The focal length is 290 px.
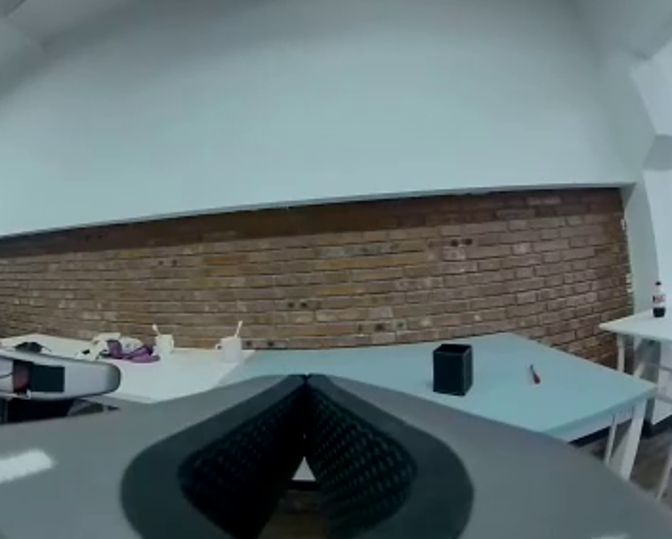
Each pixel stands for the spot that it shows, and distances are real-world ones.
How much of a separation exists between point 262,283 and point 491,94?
1388 millimetres

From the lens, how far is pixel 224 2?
1180mm

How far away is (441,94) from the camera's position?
3.751ft

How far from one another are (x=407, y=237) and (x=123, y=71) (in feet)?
6.148

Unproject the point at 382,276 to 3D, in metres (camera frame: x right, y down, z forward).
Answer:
(0.205, 0.031, 1.270)

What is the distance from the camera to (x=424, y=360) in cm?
102.5

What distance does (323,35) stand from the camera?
1.163 m

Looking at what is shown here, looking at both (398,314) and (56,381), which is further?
(398,314)

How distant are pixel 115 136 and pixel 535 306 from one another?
91.01 inches

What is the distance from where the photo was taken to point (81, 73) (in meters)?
1.221

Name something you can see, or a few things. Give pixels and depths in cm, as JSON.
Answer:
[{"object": "pen holder", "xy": [451, 367], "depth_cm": 71.4}, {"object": "marker", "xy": [533, 375], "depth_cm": 72.8}]

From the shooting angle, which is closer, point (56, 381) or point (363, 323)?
point (56, 381)

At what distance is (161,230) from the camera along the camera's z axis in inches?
51.60

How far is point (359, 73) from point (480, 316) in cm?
123.1

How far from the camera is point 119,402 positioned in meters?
0.717

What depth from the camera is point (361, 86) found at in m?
1.158

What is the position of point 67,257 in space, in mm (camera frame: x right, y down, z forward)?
(-1618, -34, 1334)
